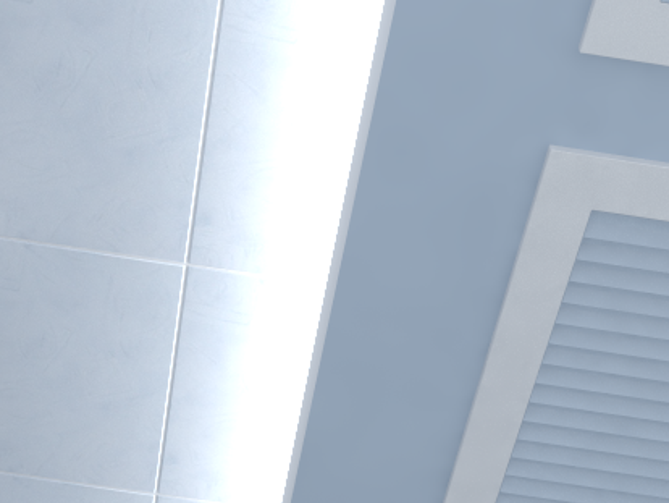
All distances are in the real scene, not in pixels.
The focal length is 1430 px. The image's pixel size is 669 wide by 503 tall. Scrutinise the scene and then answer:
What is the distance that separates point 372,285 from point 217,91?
267mm

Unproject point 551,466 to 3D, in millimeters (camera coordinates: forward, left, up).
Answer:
(1407, -212, -211)

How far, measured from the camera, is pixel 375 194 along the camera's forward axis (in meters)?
1.25

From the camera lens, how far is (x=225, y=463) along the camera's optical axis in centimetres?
167

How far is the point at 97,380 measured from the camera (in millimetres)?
1608

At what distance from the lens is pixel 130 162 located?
57.4 inches

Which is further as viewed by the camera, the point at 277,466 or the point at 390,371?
the point at 277,466

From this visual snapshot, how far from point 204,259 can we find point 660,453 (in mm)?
504

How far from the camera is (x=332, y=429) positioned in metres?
1.39

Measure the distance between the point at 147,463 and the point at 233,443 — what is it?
0.35 ft

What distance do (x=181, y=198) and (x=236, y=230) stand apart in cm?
7

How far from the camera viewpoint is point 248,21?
138 centimetres

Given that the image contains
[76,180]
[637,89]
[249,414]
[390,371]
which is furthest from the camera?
[249,414]

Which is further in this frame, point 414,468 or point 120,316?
point 120,316

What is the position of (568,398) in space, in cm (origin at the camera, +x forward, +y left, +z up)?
(136, -22, -14)

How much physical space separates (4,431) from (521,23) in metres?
0.82

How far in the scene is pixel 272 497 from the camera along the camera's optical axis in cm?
170

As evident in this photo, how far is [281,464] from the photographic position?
1670mm

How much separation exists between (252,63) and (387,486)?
1.43 ft

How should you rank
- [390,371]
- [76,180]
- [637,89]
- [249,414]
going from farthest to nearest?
1. [249,414]
2. [76,180]
3. [390,371]
4. [637,89]

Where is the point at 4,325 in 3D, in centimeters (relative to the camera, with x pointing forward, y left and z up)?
(157, 37, -8)

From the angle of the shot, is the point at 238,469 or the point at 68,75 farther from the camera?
the point at 238,469

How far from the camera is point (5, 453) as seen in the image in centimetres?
167
